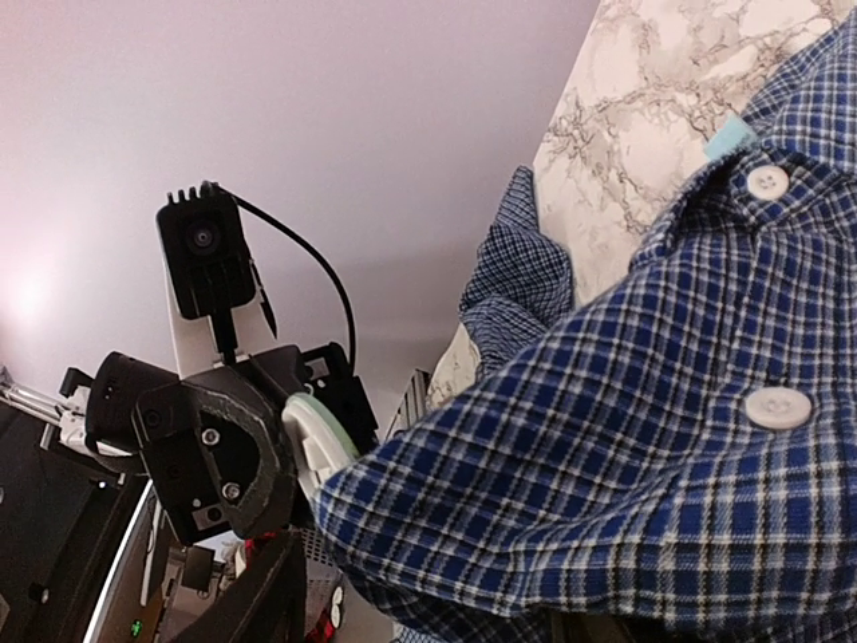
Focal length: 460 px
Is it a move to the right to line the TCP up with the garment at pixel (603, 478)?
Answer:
Yes.
